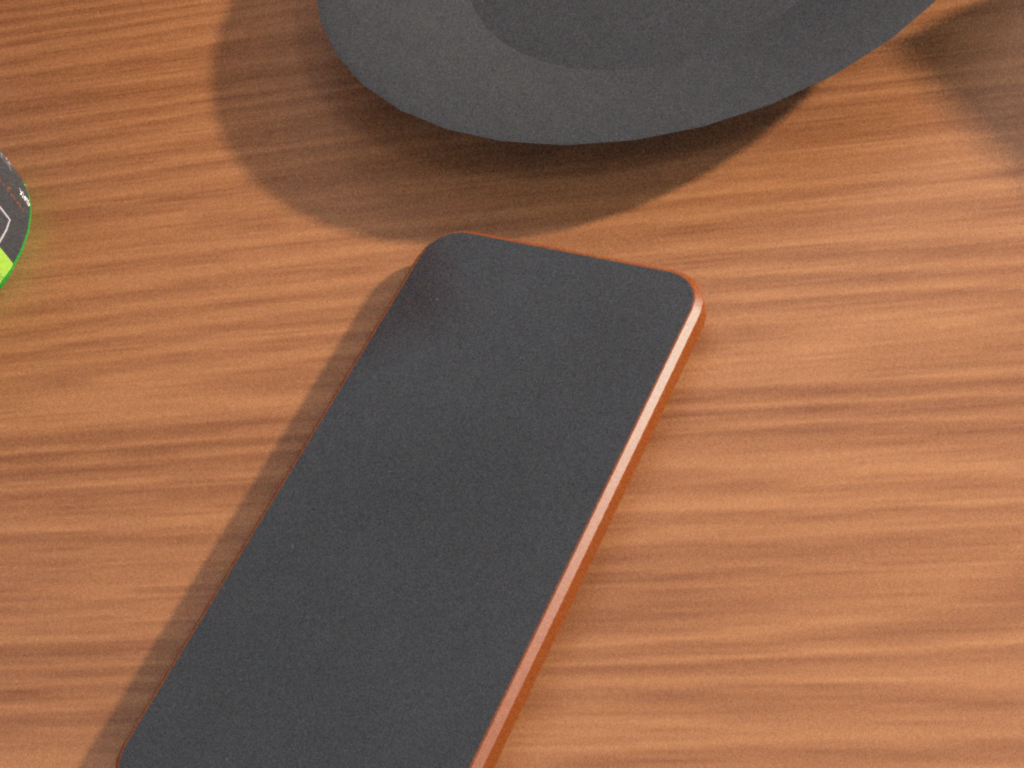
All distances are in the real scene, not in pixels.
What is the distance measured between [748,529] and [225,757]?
0.119 metres

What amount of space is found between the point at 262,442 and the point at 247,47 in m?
0.154

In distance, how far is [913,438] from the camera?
0.319 m

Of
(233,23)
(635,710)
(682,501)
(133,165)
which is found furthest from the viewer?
(233,23)

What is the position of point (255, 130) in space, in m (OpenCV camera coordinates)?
(-0.075, -0.074, 0.437)

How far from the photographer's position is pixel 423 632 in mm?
312

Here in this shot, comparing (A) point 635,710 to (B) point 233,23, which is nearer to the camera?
(A) point 635,710

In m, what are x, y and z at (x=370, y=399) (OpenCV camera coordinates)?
(-0.033, 0.004, 0.354)

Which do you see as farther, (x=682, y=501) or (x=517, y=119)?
(x=517, y=119)

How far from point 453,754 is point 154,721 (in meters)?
0.068

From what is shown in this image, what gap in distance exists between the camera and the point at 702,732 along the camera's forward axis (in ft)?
0.958

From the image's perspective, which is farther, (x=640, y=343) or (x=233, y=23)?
(x=233, y=23)

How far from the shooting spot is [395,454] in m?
0.342

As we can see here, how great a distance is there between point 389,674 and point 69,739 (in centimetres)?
7.7

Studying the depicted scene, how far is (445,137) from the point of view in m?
0.414

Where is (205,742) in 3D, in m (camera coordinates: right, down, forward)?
(-0.064, 0.074, 0.310)

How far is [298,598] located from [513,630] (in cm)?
5.0

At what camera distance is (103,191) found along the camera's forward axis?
1.438ft

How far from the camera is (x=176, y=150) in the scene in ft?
1.446

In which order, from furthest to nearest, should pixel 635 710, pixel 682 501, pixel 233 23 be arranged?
pixel 233 23 → pixel 682 501 → pixel 635 710

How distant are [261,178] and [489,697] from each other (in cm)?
18.6

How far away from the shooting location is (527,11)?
430 millimetres

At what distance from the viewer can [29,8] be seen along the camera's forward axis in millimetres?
506
